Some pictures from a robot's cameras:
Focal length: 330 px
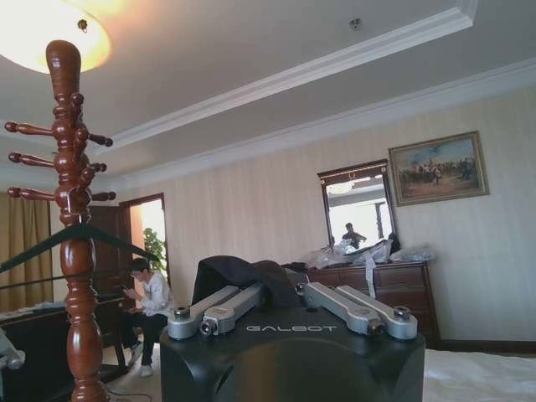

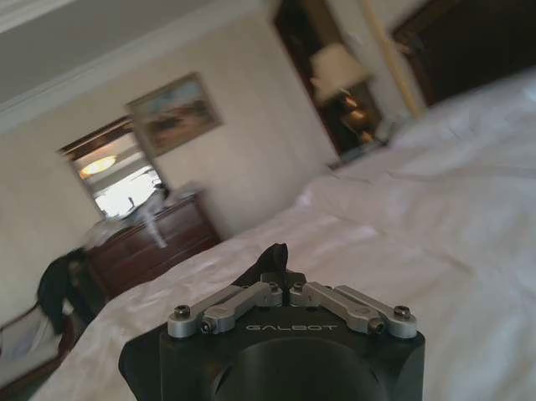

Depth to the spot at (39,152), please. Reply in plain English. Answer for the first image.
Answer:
Close to 12.4ft.
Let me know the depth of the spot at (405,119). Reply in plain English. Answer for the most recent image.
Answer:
The depth is 6.8ft.
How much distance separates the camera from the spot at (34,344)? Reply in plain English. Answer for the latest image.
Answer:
Its depth is about 8.8ft.
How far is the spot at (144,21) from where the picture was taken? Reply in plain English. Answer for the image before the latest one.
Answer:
6.7ft, roughly.
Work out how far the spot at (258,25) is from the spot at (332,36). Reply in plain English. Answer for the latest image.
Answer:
Looks like 4.2ft.
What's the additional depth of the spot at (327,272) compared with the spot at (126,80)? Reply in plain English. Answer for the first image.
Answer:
The spot at (327,272) is 1.5ft farther back.
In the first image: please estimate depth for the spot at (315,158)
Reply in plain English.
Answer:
12.4ft or so.
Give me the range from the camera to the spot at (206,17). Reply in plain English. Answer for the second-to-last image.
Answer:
6.8ft, roughly.
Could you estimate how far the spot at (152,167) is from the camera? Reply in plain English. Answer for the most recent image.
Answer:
About 11.1ft.
